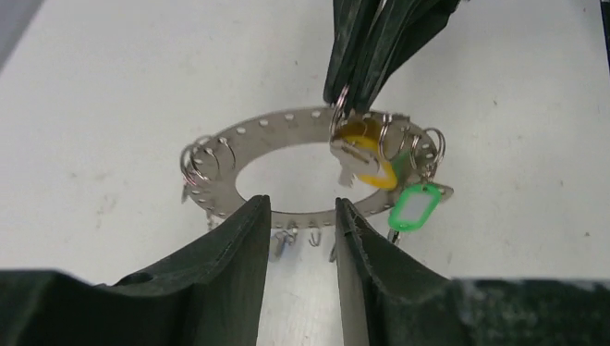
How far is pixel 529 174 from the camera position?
376mm

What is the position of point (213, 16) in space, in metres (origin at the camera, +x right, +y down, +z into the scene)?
(-0.113, -0.196, 0.495)

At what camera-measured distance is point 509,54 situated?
1.416ft

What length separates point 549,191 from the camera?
36.8 cm

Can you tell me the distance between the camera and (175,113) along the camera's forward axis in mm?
444

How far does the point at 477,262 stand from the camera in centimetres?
35.1

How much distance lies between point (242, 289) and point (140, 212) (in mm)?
340

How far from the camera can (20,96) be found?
0.476 metres

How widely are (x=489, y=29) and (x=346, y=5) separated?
1.227 feet

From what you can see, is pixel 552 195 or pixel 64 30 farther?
pixel 64 30

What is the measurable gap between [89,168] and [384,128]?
1.225 ft

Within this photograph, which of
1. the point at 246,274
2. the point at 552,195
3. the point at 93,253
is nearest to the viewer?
the point at 246,274

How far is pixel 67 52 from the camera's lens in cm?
49.5

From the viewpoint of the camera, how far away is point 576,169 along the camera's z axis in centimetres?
37.3

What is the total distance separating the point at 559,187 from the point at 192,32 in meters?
0.438

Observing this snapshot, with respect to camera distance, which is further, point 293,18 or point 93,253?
point 293,18

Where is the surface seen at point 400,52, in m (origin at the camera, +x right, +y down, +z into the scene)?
(0.042, -0.053, 0.172)

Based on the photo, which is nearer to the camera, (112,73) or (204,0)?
(112,73)

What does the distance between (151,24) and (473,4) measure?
1.304 ft

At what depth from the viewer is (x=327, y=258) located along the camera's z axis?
0.366 m

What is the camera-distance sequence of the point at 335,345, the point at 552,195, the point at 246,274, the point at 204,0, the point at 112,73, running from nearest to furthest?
the point at 246,274
the point at 335,345
the point at 552,195
the point at 112,73
the point at 204,0

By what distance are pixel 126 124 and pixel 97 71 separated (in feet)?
0.299

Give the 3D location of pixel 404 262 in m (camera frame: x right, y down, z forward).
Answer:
(0.021, 0.019, 0.086)
